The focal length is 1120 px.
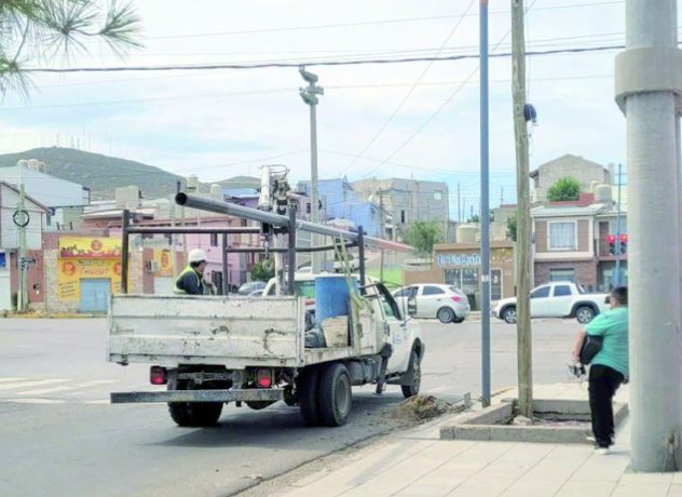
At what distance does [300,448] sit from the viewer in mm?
11700

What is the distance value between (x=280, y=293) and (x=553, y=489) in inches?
254

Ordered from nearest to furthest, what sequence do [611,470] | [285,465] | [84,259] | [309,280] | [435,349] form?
1. [611,470]
2. [285,465]
3. [309,280]
4. [435,349]
5. [84,259]

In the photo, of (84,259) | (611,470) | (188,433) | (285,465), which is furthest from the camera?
(84,259)

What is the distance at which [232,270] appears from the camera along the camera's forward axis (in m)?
16.9

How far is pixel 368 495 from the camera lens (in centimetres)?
827

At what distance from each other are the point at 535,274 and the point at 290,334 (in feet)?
180

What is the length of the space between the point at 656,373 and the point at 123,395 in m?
6.15

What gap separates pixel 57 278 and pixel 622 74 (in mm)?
61872

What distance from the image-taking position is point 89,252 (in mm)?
68090

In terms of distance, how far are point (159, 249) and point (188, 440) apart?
6199cm

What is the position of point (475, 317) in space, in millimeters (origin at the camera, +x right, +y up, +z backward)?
(5898, -3003, -49048)

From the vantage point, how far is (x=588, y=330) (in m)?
9.99

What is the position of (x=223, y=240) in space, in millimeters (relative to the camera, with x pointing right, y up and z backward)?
(-1561, 111, -14988)

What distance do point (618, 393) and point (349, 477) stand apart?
244 inches

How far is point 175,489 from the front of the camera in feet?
31.1

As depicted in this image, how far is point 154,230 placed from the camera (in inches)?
439

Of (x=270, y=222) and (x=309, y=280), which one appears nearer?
(x=270, y=222)

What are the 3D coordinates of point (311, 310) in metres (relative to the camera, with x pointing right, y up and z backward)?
(-0.39, -0.82, -14.94)

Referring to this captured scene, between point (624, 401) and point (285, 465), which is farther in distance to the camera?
point (624, 401)

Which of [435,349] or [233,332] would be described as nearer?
[233,332]

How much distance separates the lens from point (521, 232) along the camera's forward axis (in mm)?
12544

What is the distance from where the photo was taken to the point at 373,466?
971 cm
